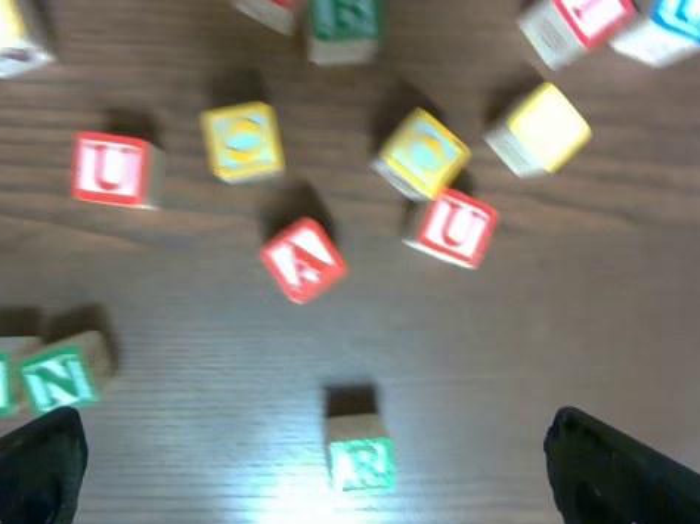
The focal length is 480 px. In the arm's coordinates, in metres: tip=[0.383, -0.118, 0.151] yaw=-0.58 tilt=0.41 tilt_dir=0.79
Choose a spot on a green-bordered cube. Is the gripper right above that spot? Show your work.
Green-bordered cube: pixel (344, 36)
Where the gripper would land: (281, 313)
Offset right in the image ≈ 0.027 m
Offset up in the image ≈ 0.131 m
Image right, in the arm's axes = (cos(yaw), sin(yaw)) = (cos(-0.58), sin(-0.58)) = (0.836, -0.548)
Image up, in the arm's axes = (-sin(yaw), cos(yaw)) = (0.548, 0.836)
Move = offset right × image right + offset up × image up = 0.027 × (0.836, -0.548) + 0.131 × (0.548, 0.836) = (0.094, 0.095) m
Goal = tip + move = (0.383, -0.118) + (0.094, 0.095) = (0.477, -0.023) m
Length of the move = √(0.094² + 0.095²) = 0.134 m
Lined up (within 0.02 m)? 0.134 ≥ 0.02, so no
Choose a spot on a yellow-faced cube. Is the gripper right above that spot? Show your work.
Yellow-faced cube: pixel (423, 157)
Where the gripper would land: (281, 313)
Offset right in the image ≈ 0.064 m
Offset up in the image ≈ 0.078 m
Image right, in the arm's axes = (cos(yaw), sin(yaw)) = (cos(-0.58), sin(-0.58)) = (0.836, -0.548)
Image up, in the arm's axes = (-sin(yaw), cos(yaw)) = (0.548, 0.836)
Move = offset right × image right + offset up × image up = 0.064 × (0.836, -0.548) + 0.078 × (0.548, 0.836) = (0.096, 0.030) m
Goal = tip + move = (0.383, -0.118) + (0.096, 0.030) = (0.479, -0.088) m
Length of the move = √(0.096² + 0.030²) = 0.101 m
Lined up (within 0.02 m)? 0.101 ≥ 0.02, so no
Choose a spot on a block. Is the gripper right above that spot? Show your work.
Block: pixel (541, 132)
Where the gripper would land: (281, 313)
Offset right in the image ≈ 0.120 m
Offset up in the image ≈ 0.091 m
Image right, in the arm's axes = (cos(yaw), sin(yaw)) = (cos(-0.58), sin(-0.58)) = (0.836, -0.548)
Image up, in the arm's axes = (-sin(yaw), cos(yaw)) = (0.548, 0.836)
Move = offset right × image right + offset up × image up = 0.120 × (0.836, -0.548) + 0.091 × (0.548, 0.836) = (0.150, 0.010) m
Goal = tip + move = (0.383, -0.118) + (0.150, 0.010) = (0.533, -0.108) m
Length of the move = √(0.150² + 0.010²) = 0.150 m
Lined up (within 0.02 m)? 0.150 ≥ 0.02, so no
